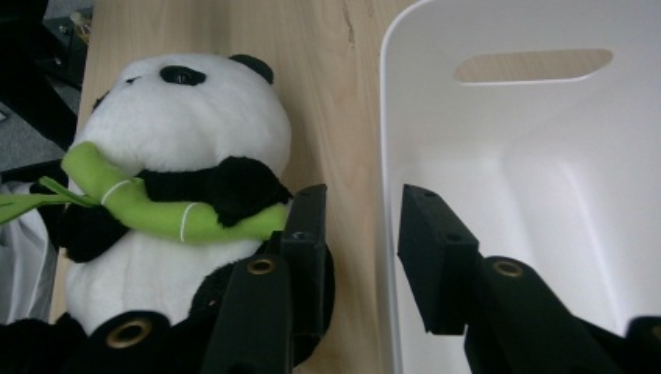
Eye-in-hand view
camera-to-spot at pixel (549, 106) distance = 0.213 metres
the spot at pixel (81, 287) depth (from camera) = 0.161 metres
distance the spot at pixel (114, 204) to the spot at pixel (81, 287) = 0.044 metres
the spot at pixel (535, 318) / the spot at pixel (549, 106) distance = 0.204 metres
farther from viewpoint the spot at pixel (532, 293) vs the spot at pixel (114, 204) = the spot at pixel (114, 204)
